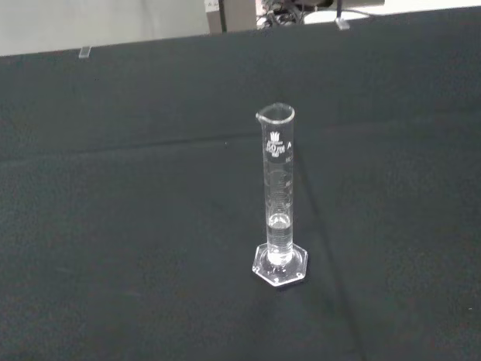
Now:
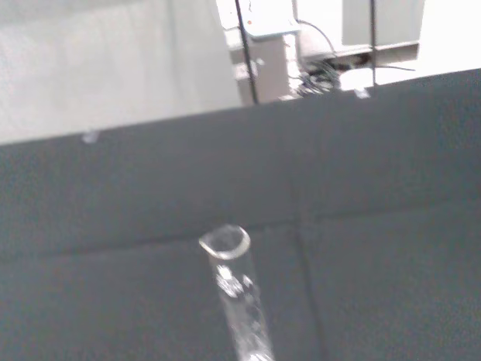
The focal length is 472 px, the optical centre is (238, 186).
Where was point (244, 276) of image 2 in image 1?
[287, 142]
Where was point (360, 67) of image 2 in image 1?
[324, 10]
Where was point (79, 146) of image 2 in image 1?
[77, 60]
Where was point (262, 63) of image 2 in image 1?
out of view
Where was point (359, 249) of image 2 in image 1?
[346, 152]
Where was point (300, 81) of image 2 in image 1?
[265, 19]
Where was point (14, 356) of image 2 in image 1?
[51, 232]
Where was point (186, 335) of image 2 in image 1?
[204, 215]
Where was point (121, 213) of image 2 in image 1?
[129, 120]
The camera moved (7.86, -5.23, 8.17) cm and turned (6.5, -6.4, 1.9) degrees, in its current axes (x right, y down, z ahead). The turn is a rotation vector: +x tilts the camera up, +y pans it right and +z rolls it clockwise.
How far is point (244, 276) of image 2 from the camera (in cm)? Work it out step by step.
Match in image 1: (287, 142)
Lens distortion: small
With the camera's turn undone = (287, 142) rotated by (-6.5, 6.4, -1.9) degrees = (340, 193)
Shift in x = 340 - 244 = 96 px
Pixels from centre = 340 - 238 = 102 px
Depth = (focal length · move right - pixels from centre · move ahead) / shift = (472 · 7.86 - 102 · 8.17) / 96 = (3709.92 - 833.34) / 96 = 2876.58 / 96 = 30.0 cm
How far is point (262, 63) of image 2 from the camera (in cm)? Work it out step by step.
Match in image 1: out of view, so can't triangulate
Estimated depth ≈ 206.9 cm
